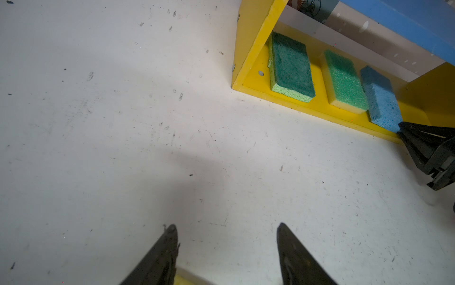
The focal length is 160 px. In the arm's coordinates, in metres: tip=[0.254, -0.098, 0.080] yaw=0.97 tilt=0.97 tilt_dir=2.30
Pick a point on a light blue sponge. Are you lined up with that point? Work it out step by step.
Light blue sponge: pixel (384, 109)
Spot straight below the gripper: (202, 227)
Offset right in the image ≈ 0.330 m
Offset up in the image ≈ 0.185 m
Image right, in the arm's axes = (cos(yaw), sin(yaw)) = (cos(0.97), sin(0.97)) = (0.565, 0.825)
Image up, in the arm's axes = (-sin(yaw), cos(yaw)) = (-0.825, 0.565)
Move = offset right · image right + offset up · image up = 0.330 · (0.565, 0.825) + 0.185 · (-0.825, 0.565) = (0.034, 0.377) m
New position = tip + move = (0.254, -0.098) + (0.034, 0.377) = (0.288, 0.279) m
Length of the move = √(0.034² + 0.377²) = 0.379 m
Lined up (within 0.02 m)? 0.379 ≥ 0.02, so no
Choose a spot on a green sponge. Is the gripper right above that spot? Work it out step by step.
Green sponge: pixel (291, 79)
Spot straight below the gripper: (202, 227)
Offset right in the image ≈ 0.116 m
Offset up in the image ≈ 0.185 m
Image right, in the arm's axes = (cos(yaw), sin(yaw)) = (cos(0.97), sin(0.97)) = (0.565, 0.825)
Image up, in the arm's axes = (-sin(yaw), cos(yaw)) = (-0.825, 0.565)
Move = offset right · image right + offset up · image up = 0.116 · (0.565, 0.825) + 0.185 · (-0.825, 0.565) = (-0.087, 0.200) m
New position = tip + move = (0.254, -0.098) + (-0.087, 0.200) = (0.167, 0.102) m
Length of the move = √((-0.087)² + 0.200²) = 0.218 m
Lined up (within 0.02 m)? 0.218 ≥ 0.02, so no
